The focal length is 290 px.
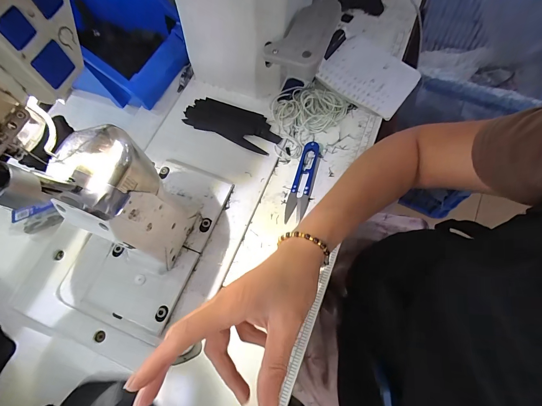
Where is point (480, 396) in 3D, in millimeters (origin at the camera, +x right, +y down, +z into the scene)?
(142, 131, 194)

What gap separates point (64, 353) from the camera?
337 mm

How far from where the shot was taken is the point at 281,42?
0.344 metres

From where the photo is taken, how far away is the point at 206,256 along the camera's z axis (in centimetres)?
35.5

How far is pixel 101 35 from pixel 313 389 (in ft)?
2.286

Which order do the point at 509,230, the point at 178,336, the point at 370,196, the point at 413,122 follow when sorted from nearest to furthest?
the point at 178,336
the point at 509,230
the point at 370,196
the point at 413,122

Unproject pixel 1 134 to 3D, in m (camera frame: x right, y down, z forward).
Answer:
(-0.120, -0.030, 0.128)

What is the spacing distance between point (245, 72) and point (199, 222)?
0.219m

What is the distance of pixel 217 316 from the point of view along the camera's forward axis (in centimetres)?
19.7

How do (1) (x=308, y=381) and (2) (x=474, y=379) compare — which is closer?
(2) (x=474, y=379)

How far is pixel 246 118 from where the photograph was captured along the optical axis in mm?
418

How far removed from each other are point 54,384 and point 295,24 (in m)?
0.501

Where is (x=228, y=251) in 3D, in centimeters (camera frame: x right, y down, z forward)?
(-5.2, 6.0, 35.5)

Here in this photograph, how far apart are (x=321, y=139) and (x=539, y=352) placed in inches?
12.15

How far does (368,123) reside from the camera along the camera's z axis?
1.324 feet

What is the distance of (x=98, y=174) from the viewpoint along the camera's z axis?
19.8 cm

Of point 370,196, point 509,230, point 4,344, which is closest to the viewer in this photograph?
point 509,230

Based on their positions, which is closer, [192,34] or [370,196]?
[370,196]

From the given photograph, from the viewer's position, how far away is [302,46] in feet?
1.116

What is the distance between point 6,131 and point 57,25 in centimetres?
5.3

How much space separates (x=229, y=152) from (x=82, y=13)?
41.4 centimetres

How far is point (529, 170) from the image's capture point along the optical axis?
23.2cm
